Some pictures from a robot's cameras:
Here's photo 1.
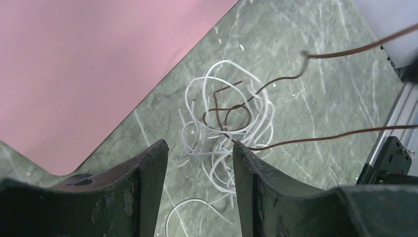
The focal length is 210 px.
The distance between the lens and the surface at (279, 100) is 29.1 cm.
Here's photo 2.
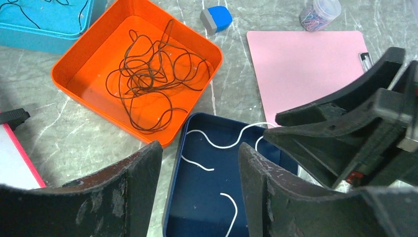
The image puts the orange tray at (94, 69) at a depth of 33.9 cm.
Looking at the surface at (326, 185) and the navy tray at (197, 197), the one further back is the navy tray at (197, 197).
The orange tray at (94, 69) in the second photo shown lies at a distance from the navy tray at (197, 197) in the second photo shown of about 26.3 cm.
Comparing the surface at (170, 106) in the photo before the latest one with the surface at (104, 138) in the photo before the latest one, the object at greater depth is the surface at (170, 106) in the photo before the latest one.
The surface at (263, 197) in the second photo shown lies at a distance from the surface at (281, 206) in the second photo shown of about 2.0 cm.
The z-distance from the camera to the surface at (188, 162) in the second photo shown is 34.4 cm.
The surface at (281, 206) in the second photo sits 6.2 cm from the camera.
